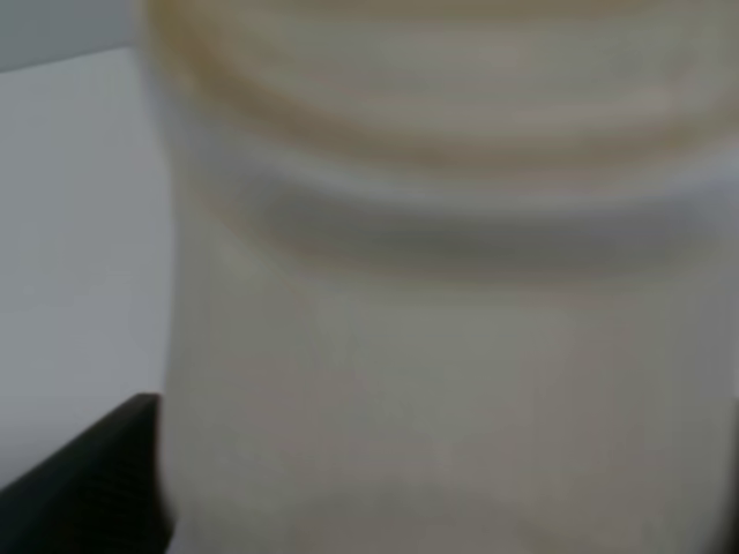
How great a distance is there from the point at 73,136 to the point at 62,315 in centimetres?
9.2

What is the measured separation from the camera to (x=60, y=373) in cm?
15.8

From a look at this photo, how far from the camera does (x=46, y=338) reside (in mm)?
167

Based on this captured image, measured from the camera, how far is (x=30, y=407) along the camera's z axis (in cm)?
15.0

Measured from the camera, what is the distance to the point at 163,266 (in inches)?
7.55

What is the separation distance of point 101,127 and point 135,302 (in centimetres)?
9.6

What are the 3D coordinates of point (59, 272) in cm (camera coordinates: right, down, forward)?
(-8.1, 0.0, 18.5)

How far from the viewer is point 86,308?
0.573 feet

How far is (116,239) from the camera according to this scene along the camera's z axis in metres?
0.197

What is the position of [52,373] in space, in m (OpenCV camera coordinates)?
(-0.070, 0.022, 0.158)

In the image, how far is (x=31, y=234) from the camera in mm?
197

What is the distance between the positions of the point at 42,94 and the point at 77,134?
0.124 ft

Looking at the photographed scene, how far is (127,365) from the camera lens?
16.0cm

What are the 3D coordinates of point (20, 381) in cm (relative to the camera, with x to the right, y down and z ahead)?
(-7.6, 2.4, 15.6)

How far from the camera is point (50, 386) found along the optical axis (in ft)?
0.509
